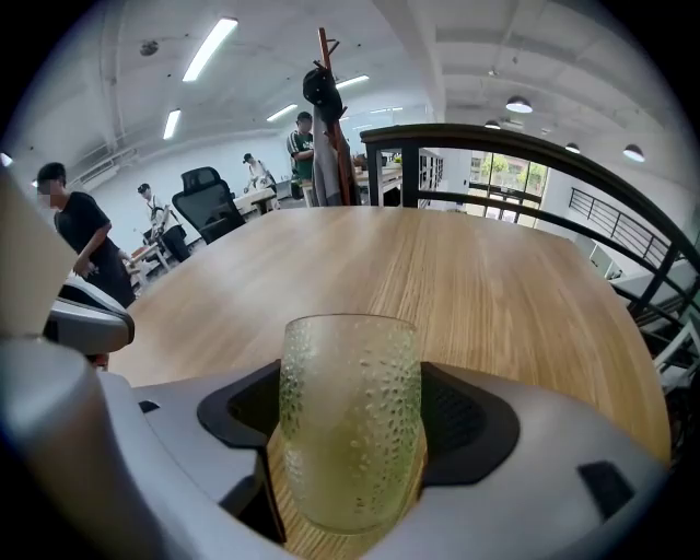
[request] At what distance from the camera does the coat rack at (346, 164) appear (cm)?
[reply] Around 79.7 centimetres
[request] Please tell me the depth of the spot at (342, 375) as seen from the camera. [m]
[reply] Around 0.071 metres
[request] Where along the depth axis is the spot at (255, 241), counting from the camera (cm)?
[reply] Around 42.4 centimetres
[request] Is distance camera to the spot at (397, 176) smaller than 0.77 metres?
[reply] No
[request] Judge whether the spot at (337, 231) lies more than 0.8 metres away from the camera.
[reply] No
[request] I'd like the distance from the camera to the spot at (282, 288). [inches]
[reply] Around 9.2 inches
